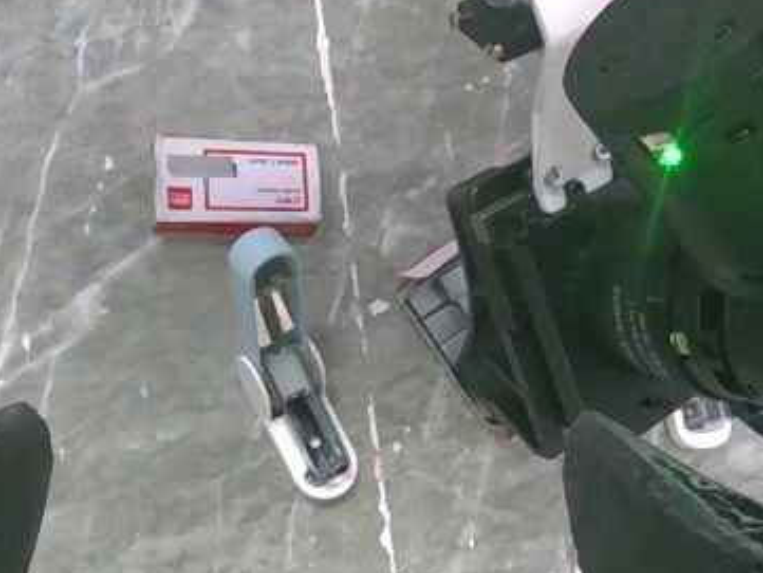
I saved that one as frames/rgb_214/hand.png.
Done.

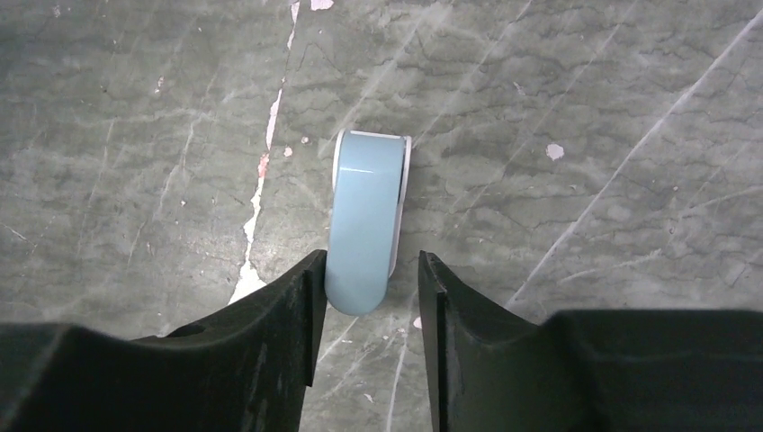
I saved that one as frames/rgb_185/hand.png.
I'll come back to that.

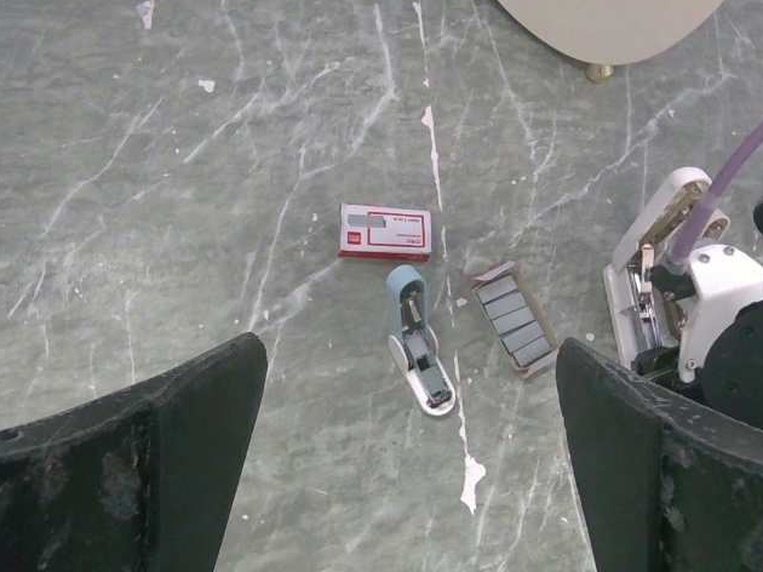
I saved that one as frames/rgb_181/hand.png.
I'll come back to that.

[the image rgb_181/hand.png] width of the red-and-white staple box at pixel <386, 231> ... 4 cm
